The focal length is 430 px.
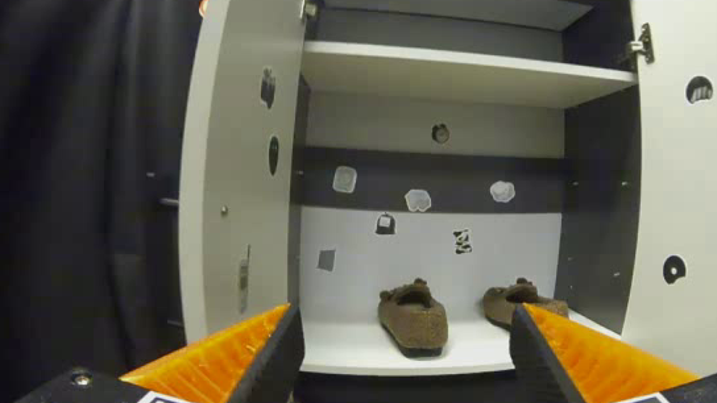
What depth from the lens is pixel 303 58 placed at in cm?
50.4

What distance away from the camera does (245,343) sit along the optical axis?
0.13 metres

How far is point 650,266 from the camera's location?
43.6cm

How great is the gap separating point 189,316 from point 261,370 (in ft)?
0.42

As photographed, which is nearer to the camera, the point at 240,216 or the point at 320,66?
the point at 240,216

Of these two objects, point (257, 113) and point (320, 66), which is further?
point (320, 66)

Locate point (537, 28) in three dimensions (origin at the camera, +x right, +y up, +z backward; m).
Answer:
(0.332, 0.359, -0.670)

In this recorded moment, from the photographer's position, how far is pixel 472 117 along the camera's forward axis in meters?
0.71

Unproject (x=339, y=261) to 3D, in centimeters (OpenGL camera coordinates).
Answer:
(-3.5, -12.1, -73.9)

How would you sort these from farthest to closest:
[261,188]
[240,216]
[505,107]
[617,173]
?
[505,107] > [617,173] > [261,188] > [240,216]

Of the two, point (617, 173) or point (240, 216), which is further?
point (617, 173)

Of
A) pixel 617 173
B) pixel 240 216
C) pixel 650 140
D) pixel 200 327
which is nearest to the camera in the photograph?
pixel 200 327

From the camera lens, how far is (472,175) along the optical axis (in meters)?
0.72

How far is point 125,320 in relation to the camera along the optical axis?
741 mm

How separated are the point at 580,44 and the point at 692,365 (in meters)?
0.60

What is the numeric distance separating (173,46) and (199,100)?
0.68 metres

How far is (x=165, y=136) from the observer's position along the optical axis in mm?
777

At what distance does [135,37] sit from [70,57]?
0.596 ft

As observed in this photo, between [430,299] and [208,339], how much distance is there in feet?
1.64

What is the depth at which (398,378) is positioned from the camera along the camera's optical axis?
2.447 ft

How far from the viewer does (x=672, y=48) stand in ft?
1.21

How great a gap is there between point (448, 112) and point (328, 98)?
0.21 m

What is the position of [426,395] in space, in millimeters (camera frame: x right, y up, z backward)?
(107, -404, -680)
